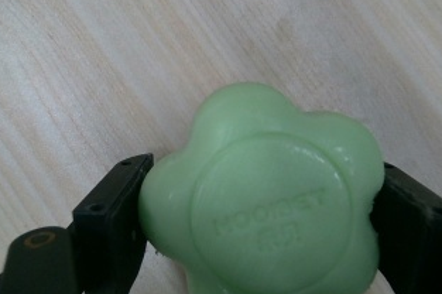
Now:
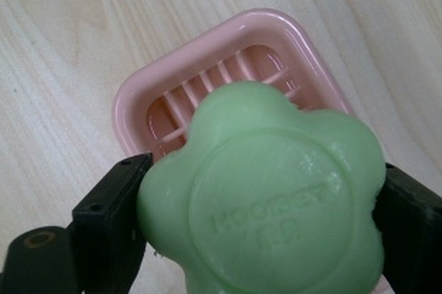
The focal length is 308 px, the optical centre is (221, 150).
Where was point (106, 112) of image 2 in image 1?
out of view
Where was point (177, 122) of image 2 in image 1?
out of view
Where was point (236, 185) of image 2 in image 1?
moved
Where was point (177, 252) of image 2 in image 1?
on the gripper
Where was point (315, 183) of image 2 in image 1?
moved
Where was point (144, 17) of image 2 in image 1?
out of view
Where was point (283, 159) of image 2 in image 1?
moved
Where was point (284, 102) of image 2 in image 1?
moved
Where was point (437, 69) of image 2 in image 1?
out of view
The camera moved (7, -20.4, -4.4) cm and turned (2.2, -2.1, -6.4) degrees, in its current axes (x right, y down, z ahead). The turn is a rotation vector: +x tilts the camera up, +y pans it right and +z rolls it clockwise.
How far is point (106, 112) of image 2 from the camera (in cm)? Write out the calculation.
Same point in image 1: out of view, so can't triangulate
Depth by eye ≈ 15.2 cm
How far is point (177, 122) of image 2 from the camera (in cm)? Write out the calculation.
Same point in image 1: out of view, so can't triangulate
Depth by eye ≈ 13.8 cm
